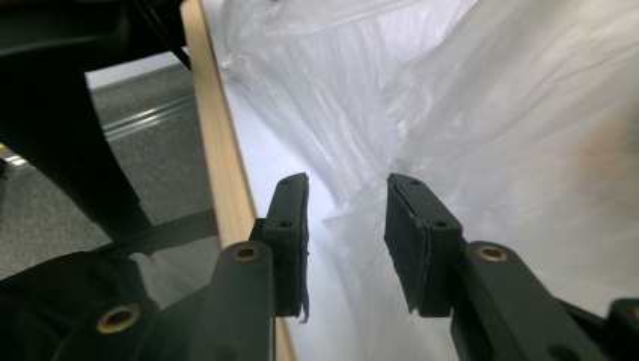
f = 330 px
Operator: Can you tell how far pixel (193, 65) is from the camera?
(1) 17.7 centimeters
(2) 27.6 centimeters
Robot: (2)
Operator: If I'm looking through this camera, how far away is pixel (175, 163)?
(1) 65.9 centimeters
(2) 39.7 centimeters
(3) 109.4 centimeters
Robot: (3)
Operator: Pixel (121, 86) — depth?
(1) 135.8 centimeters
(2) 247.0 centimeters
Robot: (1)
